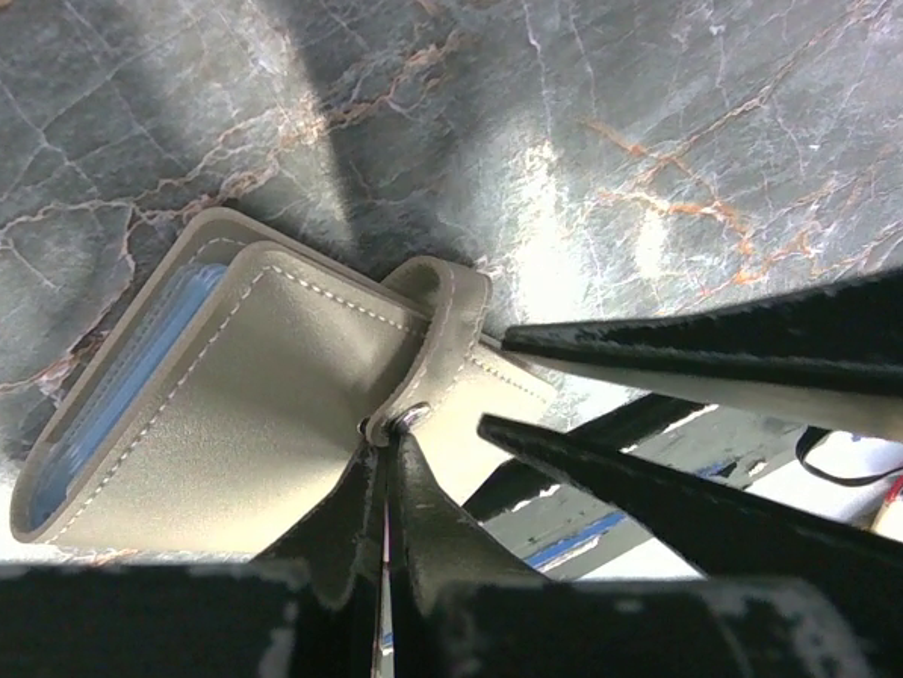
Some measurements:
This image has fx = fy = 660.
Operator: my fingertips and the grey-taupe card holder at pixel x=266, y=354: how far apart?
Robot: 1.7in
